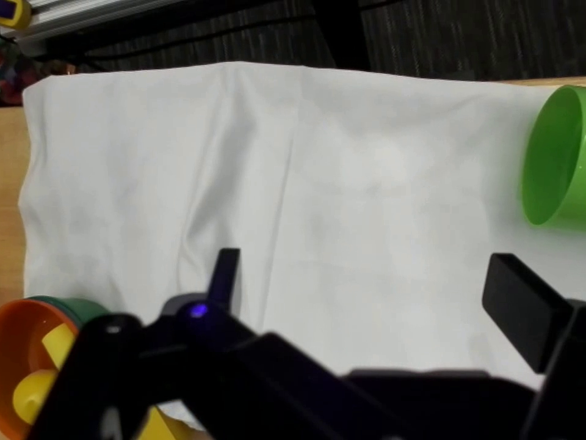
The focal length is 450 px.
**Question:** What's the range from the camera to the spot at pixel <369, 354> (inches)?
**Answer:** 14.1

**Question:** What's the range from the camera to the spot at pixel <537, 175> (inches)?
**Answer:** 12.9

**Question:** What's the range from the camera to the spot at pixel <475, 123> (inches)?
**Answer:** 13.3

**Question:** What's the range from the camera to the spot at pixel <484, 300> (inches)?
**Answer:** 6.5

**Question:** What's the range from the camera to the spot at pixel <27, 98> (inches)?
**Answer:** 17.0

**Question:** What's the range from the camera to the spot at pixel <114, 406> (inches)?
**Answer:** 3.2

